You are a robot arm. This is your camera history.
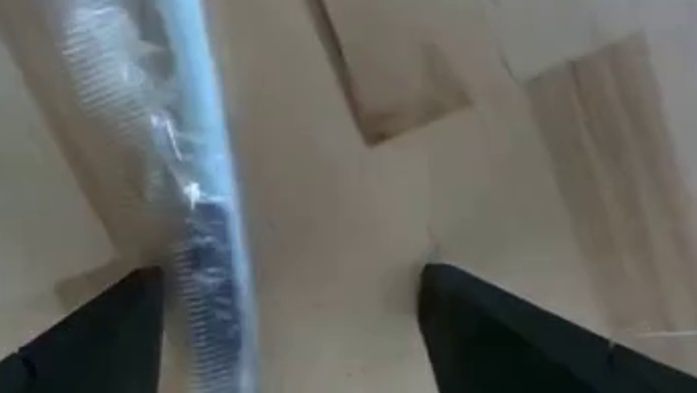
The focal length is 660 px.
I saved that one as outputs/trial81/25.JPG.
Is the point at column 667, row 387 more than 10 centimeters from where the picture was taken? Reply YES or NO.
NO
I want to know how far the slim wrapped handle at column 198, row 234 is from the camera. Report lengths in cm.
about 10.4 centimeters
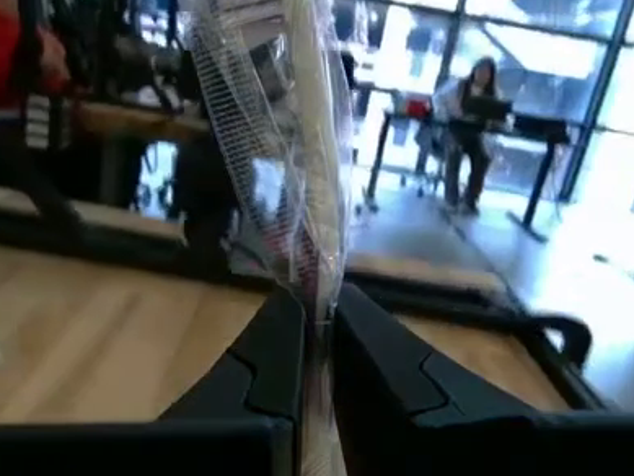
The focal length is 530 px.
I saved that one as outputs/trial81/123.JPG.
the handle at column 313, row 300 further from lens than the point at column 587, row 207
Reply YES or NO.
NO
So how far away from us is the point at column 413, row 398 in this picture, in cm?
about 6.3 centimeters
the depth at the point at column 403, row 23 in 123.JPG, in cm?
about 407.5 centimeters
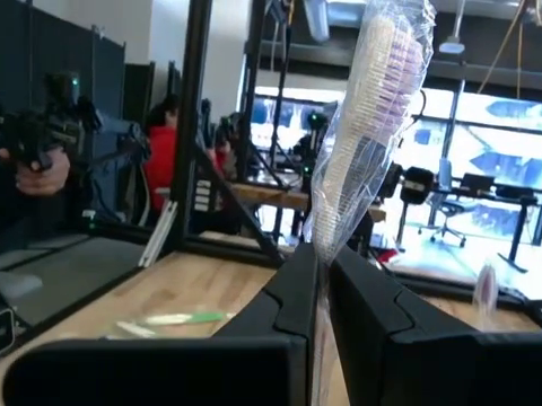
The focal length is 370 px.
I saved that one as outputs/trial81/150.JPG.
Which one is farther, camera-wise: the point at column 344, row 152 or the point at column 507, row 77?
the point at column 507, row 77
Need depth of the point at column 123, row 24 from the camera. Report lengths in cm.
about 360.2 centimeters
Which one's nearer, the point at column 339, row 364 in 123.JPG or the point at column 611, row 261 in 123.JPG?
the point at column 339, row 364 in 123.JPG
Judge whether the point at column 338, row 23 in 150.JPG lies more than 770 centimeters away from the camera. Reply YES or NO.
NO
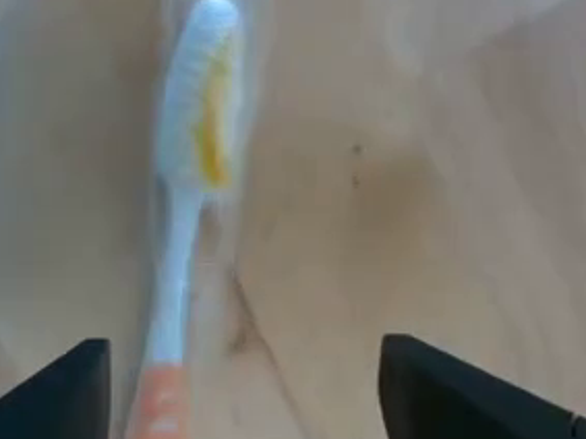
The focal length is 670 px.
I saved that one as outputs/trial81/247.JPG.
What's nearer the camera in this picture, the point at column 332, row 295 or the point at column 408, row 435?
the point at column 408, row 435
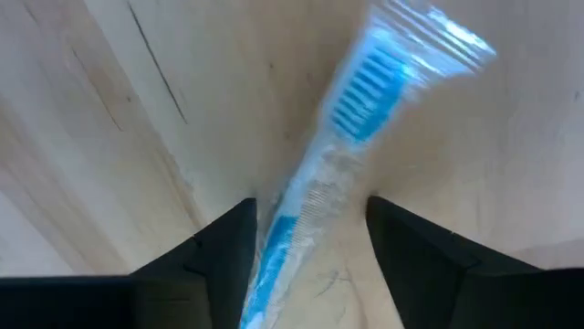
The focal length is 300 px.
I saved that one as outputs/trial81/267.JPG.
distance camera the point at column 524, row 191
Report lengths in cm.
about 8.1 centimeters
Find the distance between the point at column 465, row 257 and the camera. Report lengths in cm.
about 6.1 centimeters
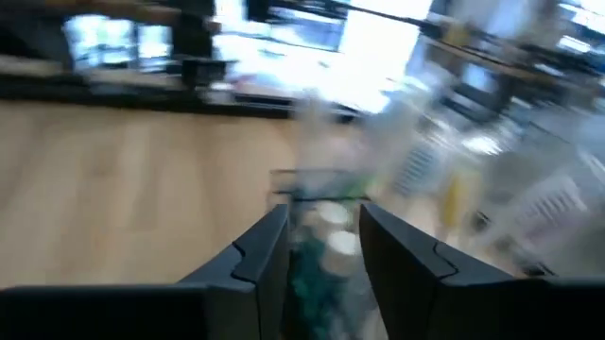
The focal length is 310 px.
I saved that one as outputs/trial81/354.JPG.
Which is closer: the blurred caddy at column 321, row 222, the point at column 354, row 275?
the point at column 354, row 275
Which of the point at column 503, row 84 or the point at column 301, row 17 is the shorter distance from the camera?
the point at column 503, row 84
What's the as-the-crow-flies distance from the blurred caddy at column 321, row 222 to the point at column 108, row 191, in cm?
about 25.3 centimeters
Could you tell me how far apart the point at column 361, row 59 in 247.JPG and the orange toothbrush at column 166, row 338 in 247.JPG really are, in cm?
about 6.4 centimeters
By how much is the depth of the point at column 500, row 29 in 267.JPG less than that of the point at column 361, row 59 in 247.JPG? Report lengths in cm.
6.5 centimeters
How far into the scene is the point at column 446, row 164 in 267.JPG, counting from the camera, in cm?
about 7.9 centimeters
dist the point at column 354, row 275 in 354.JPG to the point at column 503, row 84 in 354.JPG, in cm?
about 341.0 centimeters
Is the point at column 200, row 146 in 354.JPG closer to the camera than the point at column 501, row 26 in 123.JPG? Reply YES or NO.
YES
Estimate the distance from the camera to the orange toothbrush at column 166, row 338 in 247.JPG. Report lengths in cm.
about 12.8 centimeters
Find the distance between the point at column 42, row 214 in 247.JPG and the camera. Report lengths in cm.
about 11.8 centimeters
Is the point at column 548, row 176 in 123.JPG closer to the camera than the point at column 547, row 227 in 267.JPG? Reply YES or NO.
NO
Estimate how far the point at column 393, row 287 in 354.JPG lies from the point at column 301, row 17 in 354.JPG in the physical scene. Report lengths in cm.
about 405.1 centimeters
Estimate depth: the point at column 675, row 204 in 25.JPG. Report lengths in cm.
about 11.3 centimeters
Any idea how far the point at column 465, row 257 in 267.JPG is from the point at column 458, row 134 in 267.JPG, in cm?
about 3.1 centimeters
